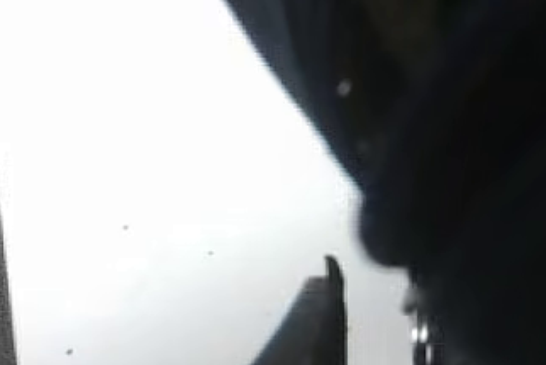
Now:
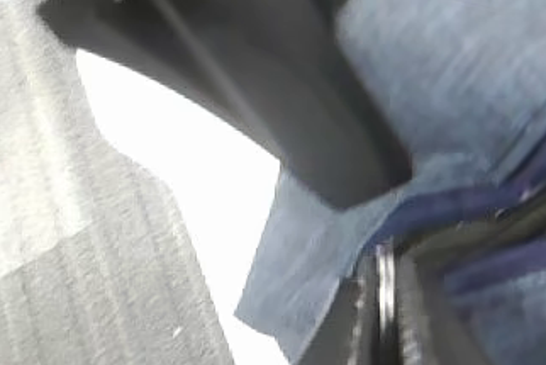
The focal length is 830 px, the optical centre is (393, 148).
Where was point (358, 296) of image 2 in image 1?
on the gripper
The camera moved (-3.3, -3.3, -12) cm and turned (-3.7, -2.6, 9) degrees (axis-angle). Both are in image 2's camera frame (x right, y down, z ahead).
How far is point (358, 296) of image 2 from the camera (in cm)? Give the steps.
In image 1: it moves with the camera, so can't triangulate
Estimated depth ≈ 10.6 cm
